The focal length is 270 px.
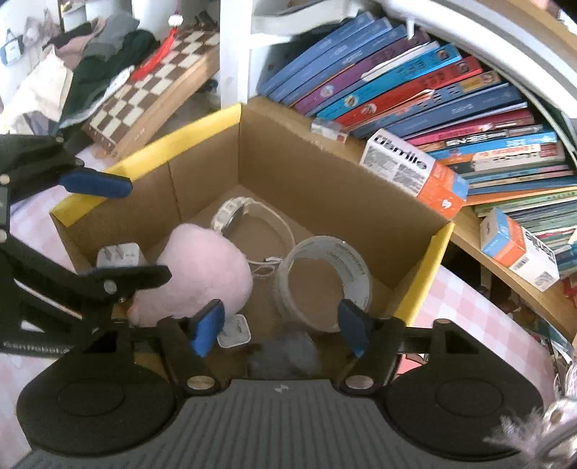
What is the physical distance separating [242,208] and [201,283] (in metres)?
0.118

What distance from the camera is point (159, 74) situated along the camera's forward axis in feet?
1.123

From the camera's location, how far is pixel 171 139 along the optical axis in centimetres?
21.4

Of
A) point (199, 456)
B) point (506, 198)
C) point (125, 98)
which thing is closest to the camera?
point (199, 456)

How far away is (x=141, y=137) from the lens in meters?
0.343

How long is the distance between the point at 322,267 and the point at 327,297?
3.3cm

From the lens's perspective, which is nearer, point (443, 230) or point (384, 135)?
point (443, 230)

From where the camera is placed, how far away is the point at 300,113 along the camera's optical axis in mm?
400

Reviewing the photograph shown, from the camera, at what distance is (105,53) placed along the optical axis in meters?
0.343

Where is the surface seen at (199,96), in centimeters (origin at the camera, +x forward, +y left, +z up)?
(45.6, 15.3, 27.9)

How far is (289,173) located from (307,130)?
0.139 metres

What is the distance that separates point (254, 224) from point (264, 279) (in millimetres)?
73

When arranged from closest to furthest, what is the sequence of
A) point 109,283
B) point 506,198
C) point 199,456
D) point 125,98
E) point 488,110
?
point 199,456 → point 109,283 → point 488,110 → point 506,198 → point 125,98

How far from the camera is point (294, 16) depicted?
252 millimetres

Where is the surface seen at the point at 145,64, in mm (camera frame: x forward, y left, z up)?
(363, 238, 313)

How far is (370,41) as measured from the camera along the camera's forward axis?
26.3 centimetres

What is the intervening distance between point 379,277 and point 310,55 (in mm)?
321

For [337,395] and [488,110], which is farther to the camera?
[488,110]

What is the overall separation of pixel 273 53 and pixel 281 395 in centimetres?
44.1

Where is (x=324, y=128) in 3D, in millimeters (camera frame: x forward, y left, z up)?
(358, -65, 158)

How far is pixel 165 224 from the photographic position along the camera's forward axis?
10.93 inches

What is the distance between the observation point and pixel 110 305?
10.6 centimetres
